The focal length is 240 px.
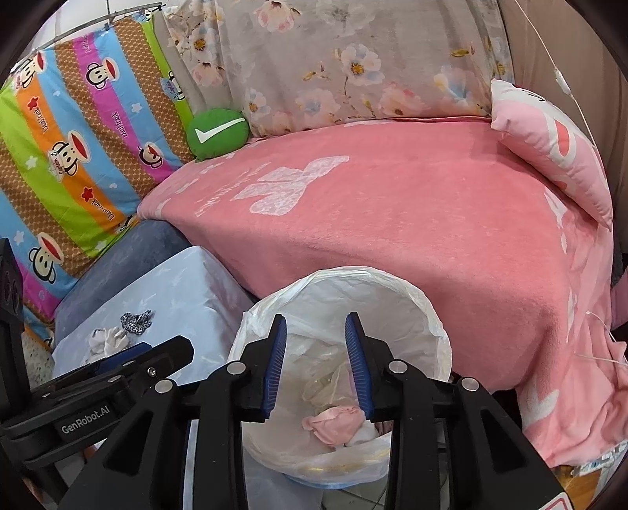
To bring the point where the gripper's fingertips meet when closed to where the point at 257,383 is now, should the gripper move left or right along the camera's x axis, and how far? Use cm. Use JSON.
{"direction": "left", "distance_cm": 2.1}

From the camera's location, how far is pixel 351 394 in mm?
352

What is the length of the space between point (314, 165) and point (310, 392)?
1.676 feet

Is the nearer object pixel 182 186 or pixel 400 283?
pixel 400 283

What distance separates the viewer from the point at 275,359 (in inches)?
3.72

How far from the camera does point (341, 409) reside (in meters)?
0.337

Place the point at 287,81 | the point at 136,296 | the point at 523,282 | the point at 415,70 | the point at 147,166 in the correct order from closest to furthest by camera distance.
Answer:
the point at 523,282 < the point at 136,296 < the point at 415,70 < the point at 287,81 < the point at 147,166

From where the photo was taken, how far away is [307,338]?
0.363m

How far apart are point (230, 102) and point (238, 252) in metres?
1.050

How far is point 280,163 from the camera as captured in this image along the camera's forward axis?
2.205 feet

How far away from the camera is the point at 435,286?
0.876 feet

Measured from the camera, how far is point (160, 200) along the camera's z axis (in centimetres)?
84.6

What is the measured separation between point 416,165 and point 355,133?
352 mm

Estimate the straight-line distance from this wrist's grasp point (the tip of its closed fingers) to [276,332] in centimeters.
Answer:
3.0

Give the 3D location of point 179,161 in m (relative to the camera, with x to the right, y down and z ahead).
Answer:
(-0.736, -0.558, 1.087)

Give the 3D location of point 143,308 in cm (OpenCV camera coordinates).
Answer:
(-36.1, 9.2, 41.3)

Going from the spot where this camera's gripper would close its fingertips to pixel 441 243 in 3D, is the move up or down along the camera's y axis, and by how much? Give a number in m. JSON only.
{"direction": "up", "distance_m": 0.063}

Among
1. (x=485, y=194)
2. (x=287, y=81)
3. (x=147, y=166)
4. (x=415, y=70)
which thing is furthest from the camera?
(x=147, y=166)

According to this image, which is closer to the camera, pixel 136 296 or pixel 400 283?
pixel 400 283

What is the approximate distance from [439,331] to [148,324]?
0.466 metres

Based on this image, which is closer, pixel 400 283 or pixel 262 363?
pixel 262 363

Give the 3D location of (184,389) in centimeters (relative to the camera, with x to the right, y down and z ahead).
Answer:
(-4.8, 4.6, 7.1)

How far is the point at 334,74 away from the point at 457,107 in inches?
17.86

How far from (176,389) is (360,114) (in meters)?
0.997

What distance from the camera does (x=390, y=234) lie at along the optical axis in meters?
0.315

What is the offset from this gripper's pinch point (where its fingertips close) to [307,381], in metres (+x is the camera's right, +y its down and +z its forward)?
(-0.016, 0.171, 0.267)

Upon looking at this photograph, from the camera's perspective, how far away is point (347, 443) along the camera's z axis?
309 mm
